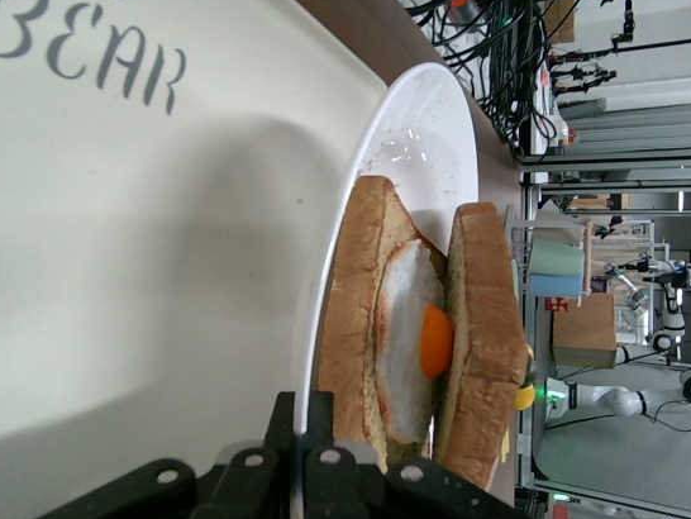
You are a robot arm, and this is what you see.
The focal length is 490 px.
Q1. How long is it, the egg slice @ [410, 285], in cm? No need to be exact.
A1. It measures roughly 8 centimeters.

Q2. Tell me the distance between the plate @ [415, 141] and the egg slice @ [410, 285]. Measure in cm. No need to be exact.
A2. They're about 9 centimeters apart.

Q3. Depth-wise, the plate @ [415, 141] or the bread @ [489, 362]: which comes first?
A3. It looks like the bread is nearer.

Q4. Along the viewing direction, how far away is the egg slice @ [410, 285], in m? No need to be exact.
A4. I'd say 0.19 meters.

